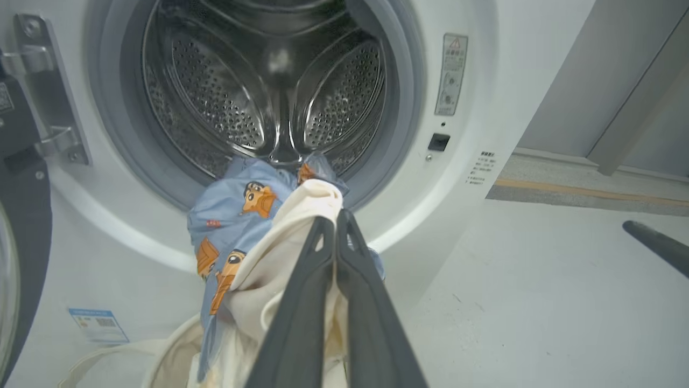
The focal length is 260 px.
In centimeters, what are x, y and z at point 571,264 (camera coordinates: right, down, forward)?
(87.6, 29.3, 98.7)

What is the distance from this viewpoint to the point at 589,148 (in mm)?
1764

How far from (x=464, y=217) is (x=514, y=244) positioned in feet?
2.651

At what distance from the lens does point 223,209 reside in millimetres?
297

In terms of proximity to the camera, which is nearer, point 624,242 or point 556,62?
point 556,62

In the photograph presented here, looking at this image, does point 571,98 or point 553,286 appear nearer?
point 553,286

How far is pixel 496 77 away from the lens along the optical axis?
281 mm

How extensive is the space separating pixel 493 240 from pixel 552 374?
476mm

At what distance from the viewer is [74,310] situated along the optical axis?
1.317ft

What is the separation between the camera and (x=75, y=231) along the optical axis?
12.25 inches

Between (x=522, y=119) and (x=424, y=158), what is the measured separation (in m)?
0.124

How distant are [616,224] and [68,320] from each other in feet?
6.807

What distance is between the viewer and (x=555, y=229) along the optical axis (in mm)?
1169

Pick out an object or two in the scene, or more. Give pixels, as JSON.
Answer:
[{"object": "drum", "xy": [269, 81]}]

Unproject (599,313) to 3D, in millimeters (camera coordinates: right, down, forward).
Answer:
(817, 403, 805)

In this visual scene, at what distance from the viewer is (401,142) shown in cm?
32.3

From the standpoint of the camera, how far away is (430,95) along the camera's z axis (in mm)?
298

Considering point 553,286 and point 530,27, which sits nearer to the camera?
point 530,27
